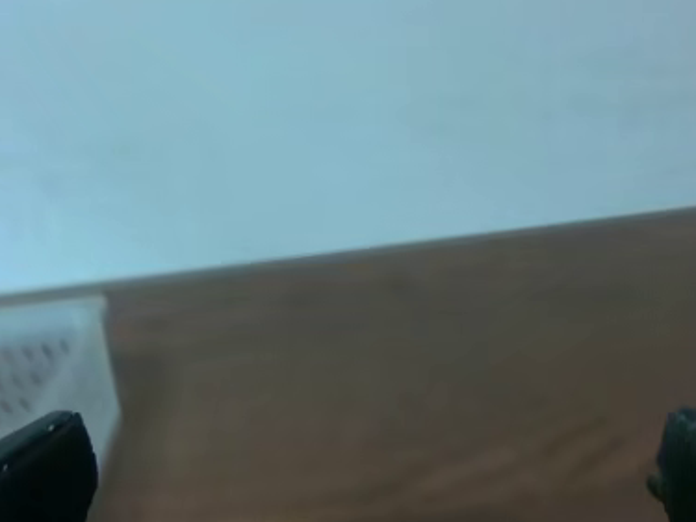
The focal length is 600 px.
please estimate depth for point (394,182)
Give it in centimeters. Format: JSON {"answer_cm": 62.2}
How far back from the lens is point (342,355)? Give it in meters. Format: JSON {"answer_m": 0.487}
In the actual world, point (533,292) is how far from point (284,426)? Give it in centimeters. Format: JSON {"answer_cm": 26.3}
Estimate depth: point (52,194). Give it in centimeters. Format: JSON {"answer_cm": 59.1}
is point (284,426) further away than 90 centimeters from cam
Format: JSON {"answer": false}
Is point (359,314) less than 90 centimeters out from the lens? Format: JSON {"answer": true}
